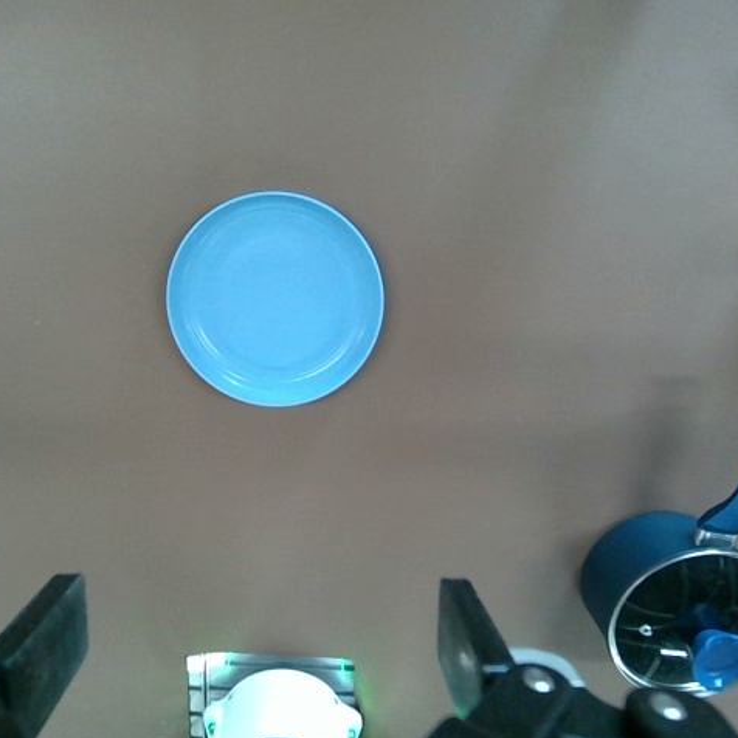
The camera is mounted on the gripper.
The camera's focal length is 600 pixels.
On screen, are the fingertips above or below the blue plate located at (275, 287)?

below

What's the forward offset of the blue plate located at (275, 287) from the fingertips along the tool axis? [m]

approx. 0.414 meters

